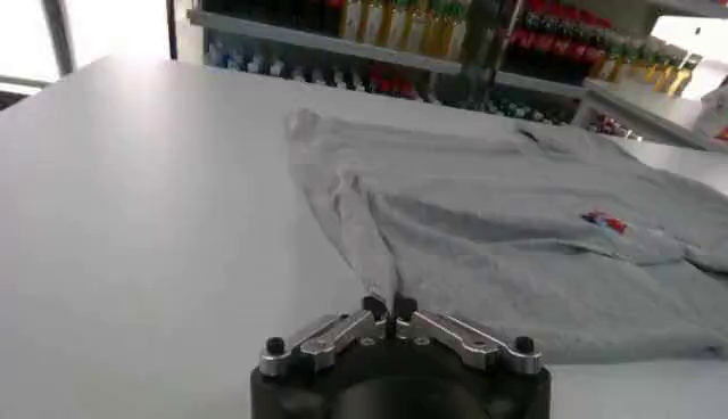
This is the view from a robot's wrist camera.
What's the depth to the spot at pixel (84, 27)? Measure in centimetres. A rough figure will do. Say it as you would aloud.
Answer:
One hundred sixty-five centimetres
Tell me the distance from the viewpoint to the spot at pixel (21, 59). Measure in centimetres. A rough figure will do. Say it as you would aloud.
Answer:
One hundred seventy-one centimetres
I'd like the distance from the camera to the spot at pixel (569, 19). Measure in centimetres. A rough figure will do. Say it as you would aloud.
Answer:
One hundred twenty-four centimetres
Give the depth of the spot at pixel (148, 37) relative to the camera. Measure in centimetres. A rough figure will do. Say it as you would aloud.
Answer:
One hundred seventy centimetres
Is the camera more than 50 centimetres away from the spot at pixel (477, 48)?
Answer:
Yes
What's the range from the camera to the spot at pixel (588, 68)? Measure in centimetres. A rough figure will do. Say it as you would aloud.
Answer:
One hundred twenty-five centimetres
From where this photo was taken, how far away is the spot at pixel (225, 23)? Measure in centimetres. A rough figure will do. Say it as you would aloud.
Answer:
One hundred twelve centimetres
